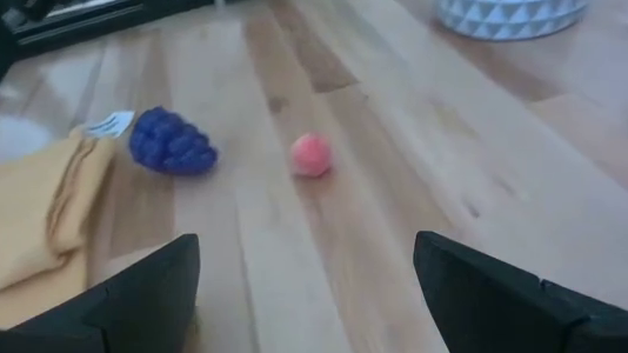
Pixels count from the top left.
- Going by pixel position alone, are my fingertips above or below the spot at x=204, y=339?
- Above.
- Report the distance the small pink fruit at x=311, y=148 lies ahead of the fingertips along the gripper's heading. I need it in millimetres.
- 150 millimetres.
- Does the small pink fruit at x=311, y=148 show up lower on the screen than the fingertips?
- No.
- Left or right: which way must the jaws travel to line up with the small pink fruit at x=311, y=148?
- Right.
